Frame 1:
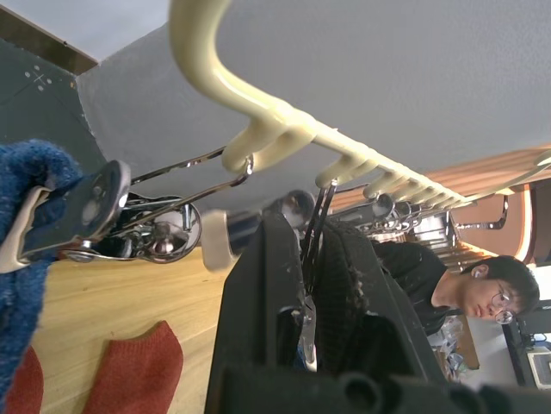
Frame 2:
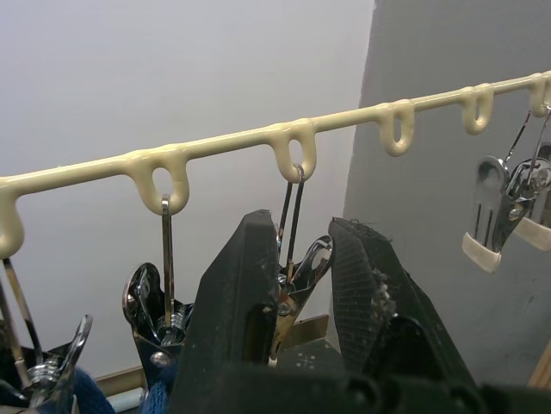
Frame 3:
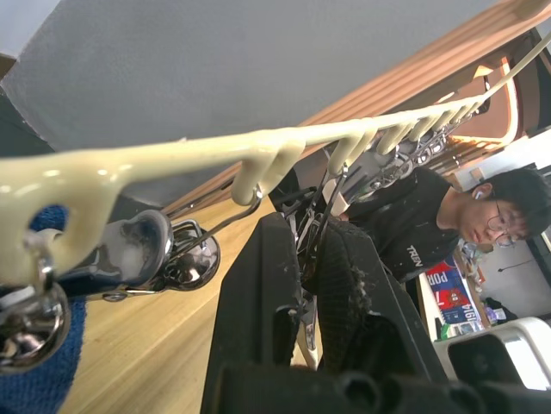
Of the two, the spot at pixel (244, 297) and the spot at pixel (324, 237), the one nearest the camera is the spot at pixel (244, 297).
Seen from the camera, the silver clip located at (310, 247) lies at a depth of 9.6 cm.
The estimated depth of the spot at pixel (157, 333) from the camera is 32.1 cm.
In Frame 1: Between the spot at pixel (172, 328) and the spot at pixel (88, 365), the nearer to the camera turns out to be the spot at pixel (88, 365).
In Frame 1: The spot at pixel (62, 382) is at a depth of 26.1 cm.
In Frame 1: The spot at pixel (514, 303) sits 93.5 cm from the camera.
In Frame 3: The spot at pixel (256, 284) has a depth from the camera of 6.6 cm.
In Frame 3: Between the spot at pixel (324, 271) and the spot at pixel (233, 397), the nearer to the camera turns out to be the spot at pixel (233, 397).
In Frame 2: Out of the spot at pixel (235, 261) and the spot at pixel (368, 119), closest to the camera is the spot at pixel (235, 261).
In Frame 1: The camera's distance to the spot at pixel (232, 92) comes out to 7.7 cm.
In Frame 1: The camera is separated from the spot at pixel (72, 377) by 26.8 cm.
